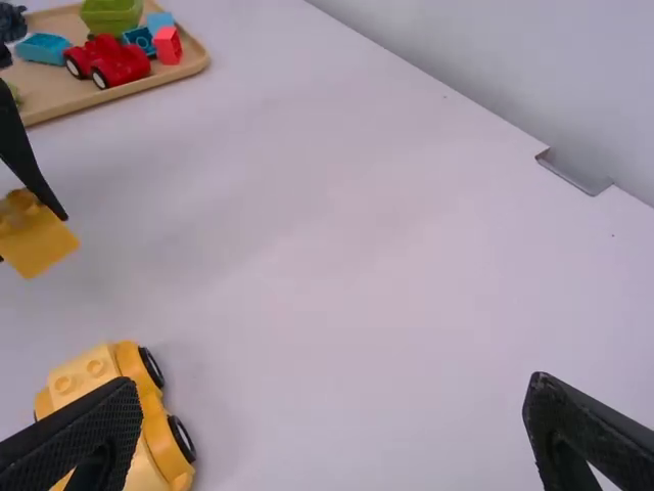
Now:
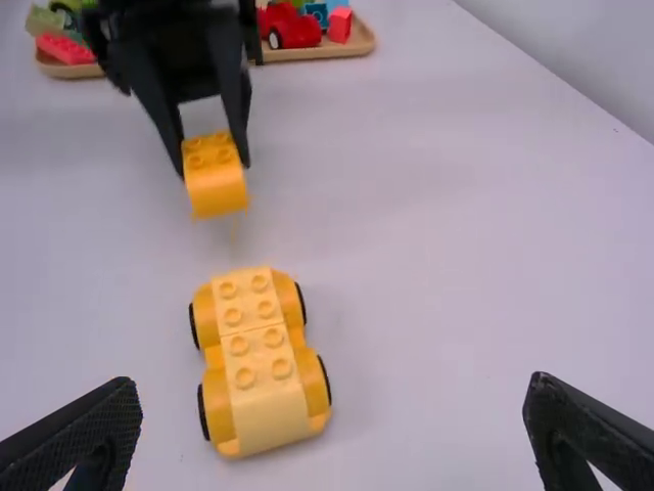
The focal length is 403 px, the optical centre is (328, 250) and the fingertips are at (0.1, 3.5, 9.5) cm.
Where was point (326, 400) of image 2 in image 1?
[184, 461]
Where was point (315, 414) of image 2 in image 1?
[173, 477]
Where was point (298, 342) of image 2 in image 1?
[151, 409]
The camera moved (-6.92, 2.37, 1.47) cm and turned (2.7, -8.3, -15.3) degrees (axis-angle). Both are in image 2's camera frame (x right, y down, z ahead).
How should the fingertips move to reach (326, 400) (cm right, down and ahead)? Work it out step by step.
In image 1: (184, 461)
Lens distortion: small
Corrected for the turn = (184, 461) rotated by (-2.7, 8.3, 15.3) degrees = (193, 437)
Parallax in x = 193 - 326 = -133 px
Pixels from centre = 193 - 328 = -135 px
Depth = (focal length · move right - pixels from centre · move ahead) / parallax = (403 · (-6.92) - (-135) · 1.47) / (-133) = (-2788.76 - (-198.45)) / (-133) = -2590.31 / (-133) = 19.5 cm
Right of the camera = (x - centre x) · depth / focal length = (326 - 328) · 19.5 / 403 = -0.1 cm
Down from the camera = (y - centre y) · depth / focal length = (400 - 250) · 19.5 / 403 = 7.3 cm
From the fingertips = (right, down, depth) - fingertips = (-0.1, 7.3, 19.5) - (0.1, 3.5, 9.5) = (-0.2, 3.8, 10.0) cm
Between the fingers? no
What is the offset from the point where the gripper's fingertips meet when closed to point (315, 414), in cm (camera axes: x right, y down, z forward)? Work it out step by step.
In image 1: (173, 477)
Lens distortion: small
Corrected for the turn = (173, 477) rotated by (-2.7, 8.3, 15.3) degrees = (179, 449)
Parallax in x = 179 - 315 = -136 px
Pixels from centre = 179 - 328 = -149 px
Depth = (focal length · move right - pixels from centre · move ahead) / parallax = (403 · (-6.92) - (-149) · 1.47) / (-136) = (-2788.76 - (-219.03)) / (-136) = -2569.73 / (-136) = 18.9 cm
Right of the camera = (x - centre x) · depth / focal length = (315 - 328) · 18.9 / 403 = -0.6 cm
Down from the camera = (y - centre y) · depth / focal length = (414 - 250) · 18.9 / 403 = 7.7 cm
From the fingertips = (right, down, depth) - fingertips = (-0.6, 7.7, 18.9) - (0.1, 3.5, 9.5) = (-0.7, 4.2, 9.4) cm
Between the fingers? no
